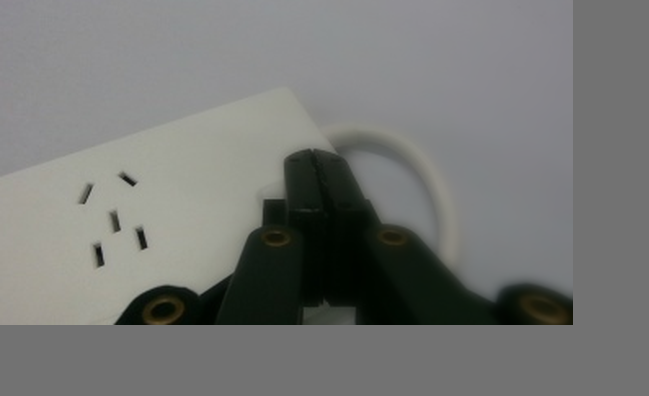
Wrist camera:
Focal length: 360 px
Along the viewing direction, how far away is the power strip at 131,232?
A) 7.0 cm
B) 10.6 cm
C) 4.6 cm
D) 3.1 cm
B) 10.6 cm
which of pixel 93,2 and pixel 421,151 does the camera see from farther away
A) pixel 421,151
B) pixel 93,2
B) pixel 93,2
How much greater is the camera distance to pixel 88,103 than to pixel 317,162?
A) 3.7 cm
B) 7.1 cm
B) 7.1 cm
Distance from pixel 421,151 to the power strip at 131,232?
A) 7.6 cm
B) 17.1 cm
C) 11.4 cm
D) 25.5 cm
C) 11.4 cm
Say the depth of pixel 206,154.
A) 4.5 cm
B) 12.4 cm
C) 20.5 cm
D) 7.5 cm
B) 12.4 cm
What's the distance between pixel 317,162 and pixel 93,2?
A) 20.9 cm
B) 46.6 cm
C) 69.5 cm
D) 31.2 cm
A) 20.9 cm
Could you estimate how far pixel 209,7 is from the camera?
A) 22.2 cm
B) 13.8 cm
A) 22.2 cm
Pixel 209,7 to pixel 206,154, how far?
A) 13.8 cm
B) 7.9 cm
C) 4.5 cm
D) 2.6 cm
A) 13.8 cm
